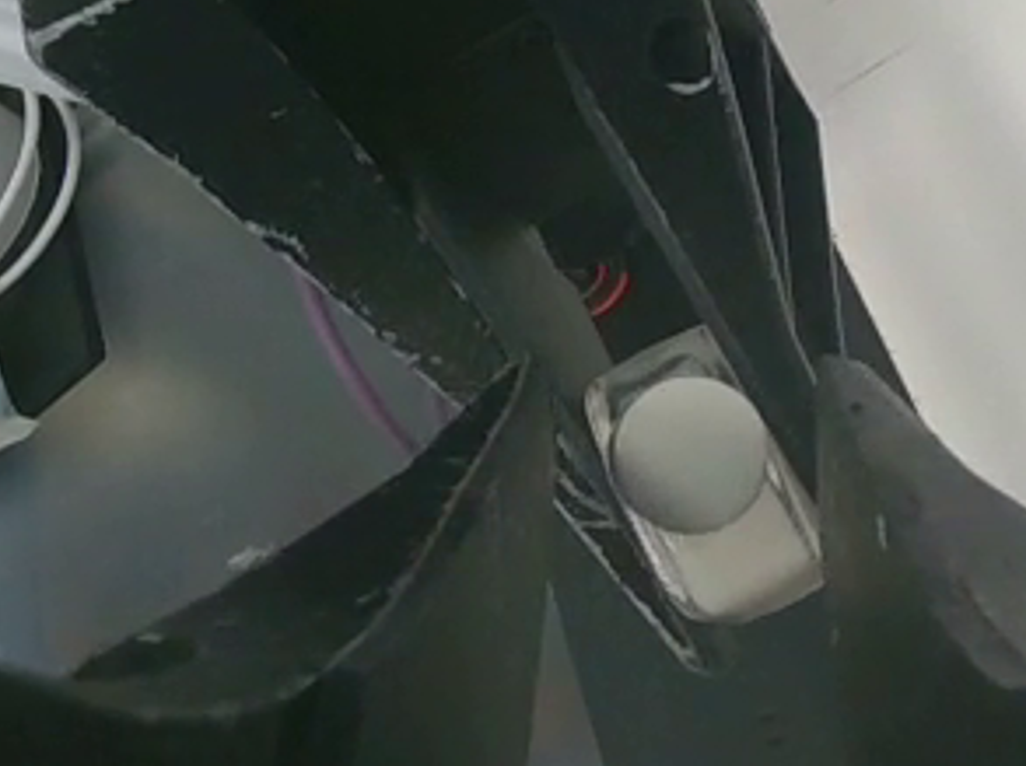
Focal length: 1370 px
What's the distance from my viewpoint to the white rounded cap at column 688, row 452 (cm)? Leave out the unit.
17

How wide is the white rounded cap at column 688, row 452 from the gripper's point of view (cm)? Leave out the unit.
2

